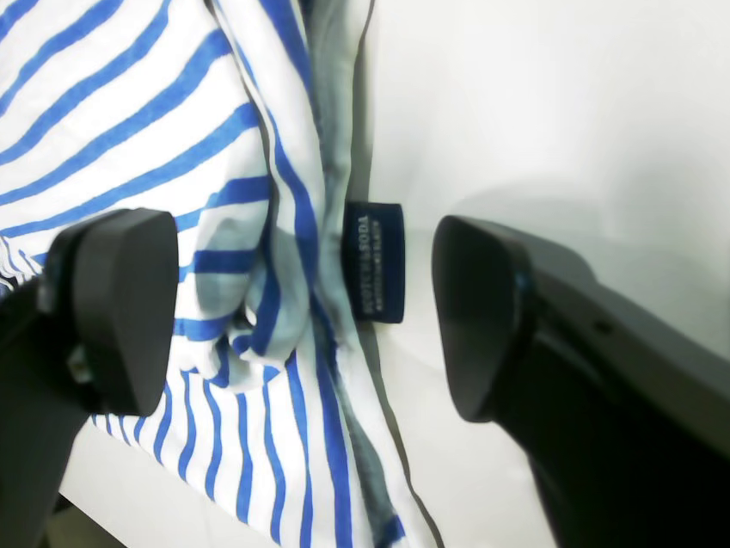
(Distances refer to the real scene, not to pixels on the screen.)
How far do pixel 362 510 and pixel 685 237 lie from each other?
0.350 feet

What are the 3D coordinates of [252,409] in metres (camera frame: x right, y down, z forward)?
(-0.039, 0.046, 0.156)

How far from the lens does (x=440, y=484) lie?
13.0 centimetres

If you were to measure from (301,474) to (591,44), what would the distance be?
5.28 inches

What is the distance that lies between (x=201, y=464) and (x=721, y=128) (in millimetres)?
187

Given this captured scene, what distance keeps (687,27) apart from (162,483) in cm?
25.4

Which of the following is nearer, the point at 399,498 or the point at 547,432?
the point at 547,432

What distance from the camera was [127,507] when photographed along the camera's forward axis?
0.26 meters

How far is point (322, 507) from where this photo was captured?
14.4 cm

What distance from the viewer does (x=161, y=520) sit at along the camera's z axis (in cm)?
23.6

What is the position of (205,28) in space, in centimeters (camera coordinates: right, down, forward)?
(-4.4, -6.7, 12.6)

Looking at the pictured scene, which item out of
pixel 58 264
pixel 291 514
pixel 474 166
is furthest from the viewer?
pixel 291 514

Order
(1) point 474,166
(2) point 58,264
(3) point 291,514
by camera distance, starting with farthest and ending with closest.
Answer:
(3) point 291,514, (1) point 474,166, (2) point 58,264

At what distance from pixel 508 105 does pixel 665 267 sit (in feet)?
0.14

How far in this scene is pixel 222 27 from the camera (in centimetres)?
12.3

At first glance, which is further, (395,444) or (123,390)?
(395,444)

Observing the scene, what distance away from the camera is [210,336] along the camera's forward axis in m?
0.13

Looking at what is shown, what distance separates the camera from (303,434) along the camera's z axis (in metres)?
0.14

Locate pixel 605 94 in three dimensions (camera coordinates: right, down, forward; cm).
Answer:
(4.2, -3.2, 9.0)

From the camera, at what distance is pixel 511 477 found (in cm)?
11.8

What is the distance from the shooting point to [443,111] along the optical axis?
10.6cm

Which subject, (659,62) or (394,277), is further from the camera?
(394,277)

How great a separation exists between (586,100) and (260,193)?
73mm
